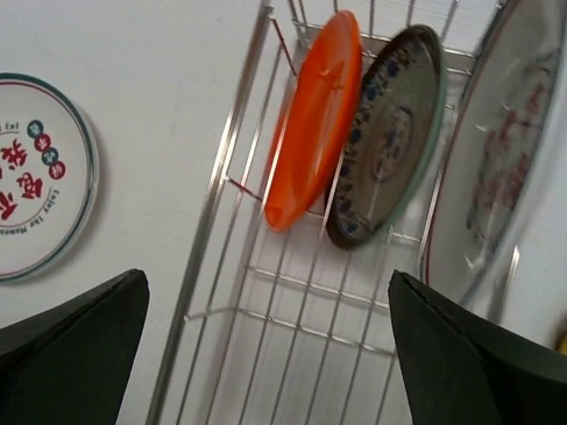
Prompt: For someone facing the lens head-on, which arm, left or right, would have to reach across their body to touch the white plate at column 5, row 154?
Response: left

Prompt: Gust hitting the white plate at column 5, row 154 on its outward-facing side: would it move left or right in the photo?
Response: right

